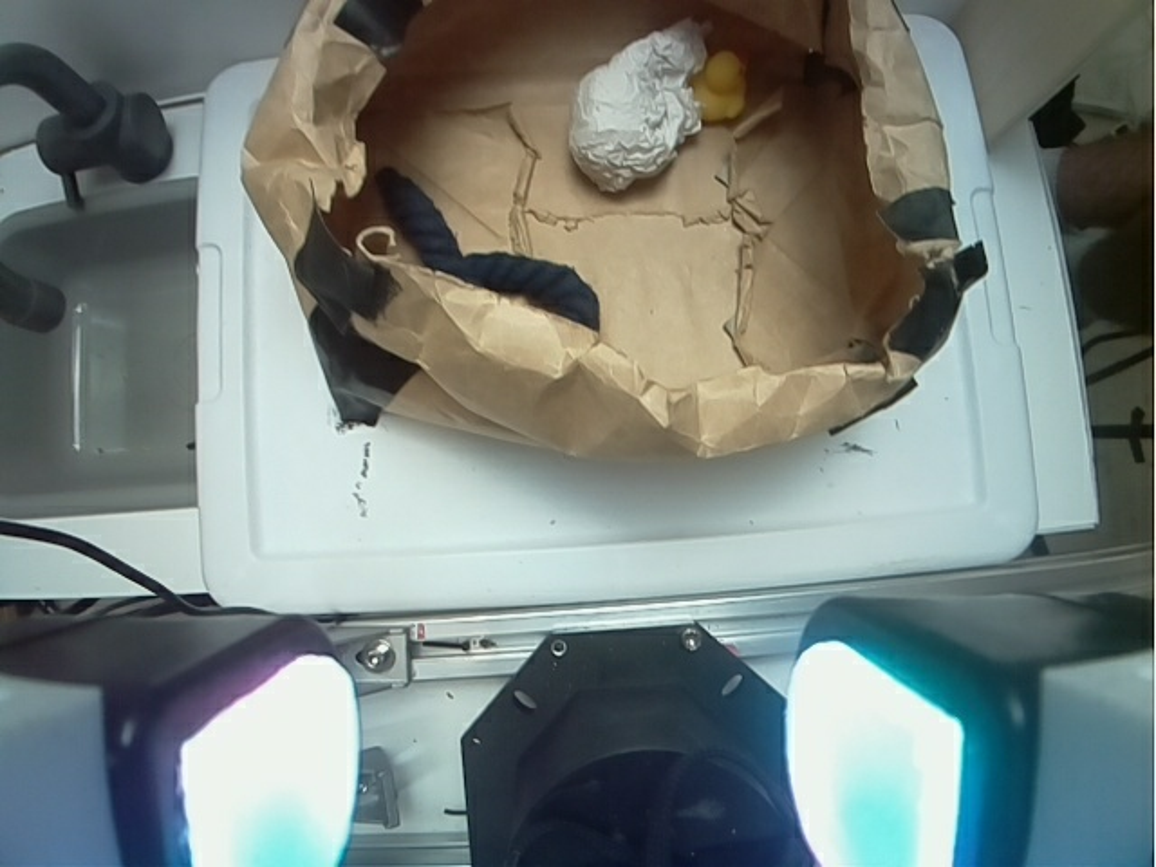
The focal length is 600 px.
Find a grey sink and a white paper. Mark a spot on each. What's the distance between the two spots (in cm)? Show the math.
Grey sink: pixel (100, 360), depth ≈ 32.8 cm
White paper: pixel (636, 112), depth ≈ 26.4 cm
Difference across the image ≈ 31.6 cm
Depth difference = 32.8 - 26.4 = 6.4 cm
Total distance = sqrt(difference across the image^2 + depth difference^2) = sqrt(31.6^2 + 6.4^2) = 32.2 cm
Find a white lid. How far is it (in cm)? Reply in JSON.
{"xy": [596, 524], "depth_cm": 28.1}
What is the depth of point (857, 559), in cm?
27.6
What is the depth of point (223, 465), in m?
0.292
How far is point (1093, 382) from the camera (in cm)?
28.3
